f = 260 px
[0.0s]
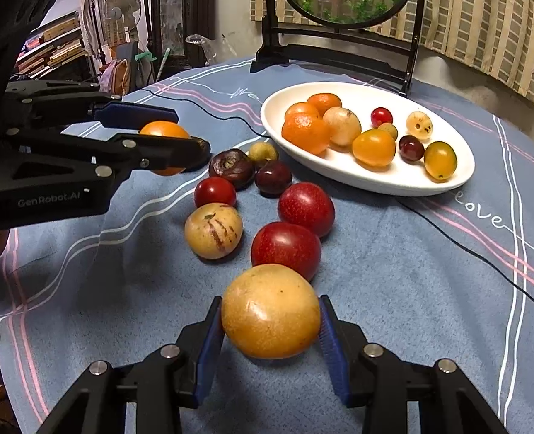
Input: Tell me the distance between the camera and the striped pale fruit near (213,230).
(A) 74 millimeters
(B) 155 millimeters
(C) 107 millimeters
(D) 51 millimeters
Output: (B) 155 millimeters
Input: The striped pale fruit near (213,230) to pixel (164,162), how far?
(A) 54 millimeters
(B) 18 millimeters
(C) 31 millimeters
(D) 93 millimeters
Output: (A) 54 millimeters
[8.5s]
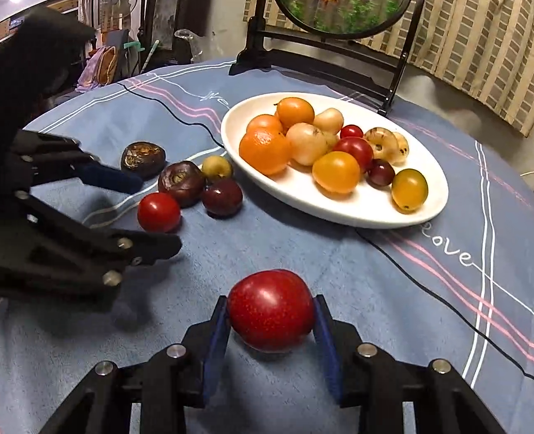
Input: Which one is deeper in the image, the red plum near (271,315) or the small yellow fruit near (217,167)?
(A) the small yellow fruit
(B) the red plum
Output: (A) the small yellow fruit
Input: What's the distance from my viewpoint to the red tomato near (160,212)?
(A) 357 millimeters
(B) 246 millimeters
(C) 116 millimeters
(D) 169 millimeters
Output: (D) 169 millimeters
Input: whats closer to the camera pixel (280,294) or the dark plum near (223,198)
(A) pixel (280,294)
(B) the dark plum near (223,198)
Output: (A) pixel (280,294)
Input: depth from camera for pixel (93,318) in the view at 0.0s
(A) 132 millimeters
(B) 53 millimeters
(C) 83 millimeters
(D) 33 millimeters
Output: (A) 132 millimeters
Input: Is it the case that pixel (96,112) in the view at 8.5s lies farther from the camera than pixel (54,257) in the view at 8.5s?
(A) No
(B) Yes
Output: (B) Yes
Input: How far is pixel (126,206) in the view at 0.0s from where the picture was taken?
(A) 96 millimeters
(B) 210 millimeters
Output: (B) 210 millimeters
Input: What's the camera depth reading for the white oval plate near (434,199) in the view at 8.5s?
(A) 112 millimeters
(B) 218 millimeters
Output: (B) 218 millimeters
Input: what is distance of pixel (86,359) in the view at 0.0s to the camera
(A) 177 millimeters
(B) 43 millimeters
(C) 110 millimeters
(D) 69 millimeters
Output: (C) 110 millimeters
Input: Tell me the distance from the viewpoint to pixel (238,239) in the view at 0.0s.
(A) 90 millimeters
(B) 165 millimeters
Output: (B) 165 millimeters
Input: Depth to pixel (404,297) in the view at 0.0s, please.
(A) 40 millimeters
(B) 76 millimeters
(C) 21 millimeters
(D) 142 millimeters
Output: (D) 142 millimeters
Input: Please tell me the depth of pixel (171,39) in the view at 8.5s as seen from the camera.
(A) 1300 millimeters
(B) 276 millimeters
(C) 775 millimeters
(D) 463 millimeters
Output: (A) 1300 millimeters
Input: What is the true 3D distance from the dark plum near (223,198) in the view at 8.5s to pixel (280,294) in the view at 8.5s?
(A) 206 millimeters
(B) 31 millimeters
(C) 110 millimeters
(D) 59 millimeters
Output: (C) 110 millimeters
